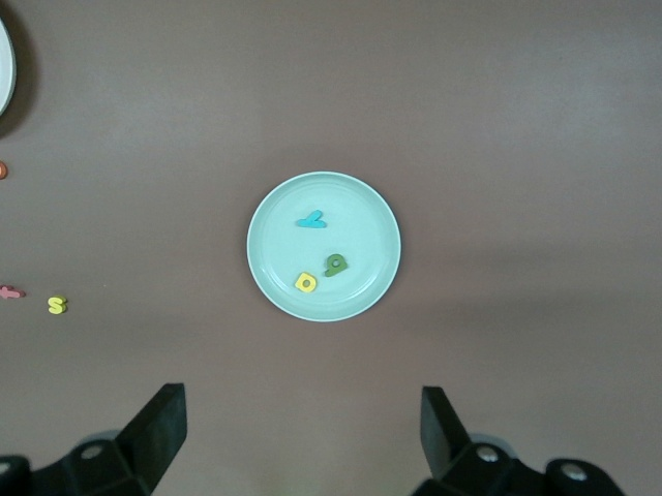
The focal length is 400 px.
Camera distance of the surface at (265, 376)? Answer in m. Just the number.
0.583

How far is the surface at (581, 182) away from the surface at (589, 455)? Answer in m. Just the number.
0.415

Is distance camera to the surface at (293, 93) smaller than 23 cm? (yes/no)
no

